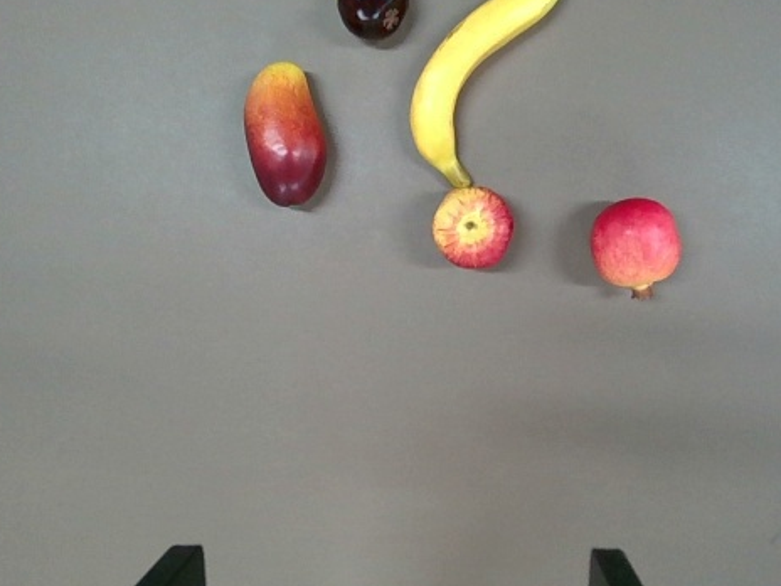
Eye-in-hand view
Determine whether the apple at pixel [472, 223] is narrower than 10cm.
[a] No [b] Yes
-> b
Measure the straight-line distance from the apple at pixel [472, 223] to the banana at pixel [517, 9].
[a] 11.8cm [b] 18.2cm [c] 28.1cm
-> b
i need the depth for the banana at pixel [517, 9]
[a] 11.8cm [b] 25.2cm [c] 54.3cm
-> c
